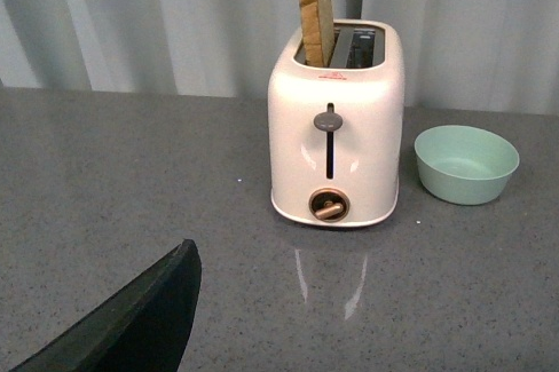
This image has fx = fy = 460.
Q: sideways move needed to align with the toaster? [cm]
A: 0.9 centimeters to the left
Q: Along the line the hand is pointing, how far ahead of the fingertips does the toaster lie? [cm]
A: 27.6 centimeters
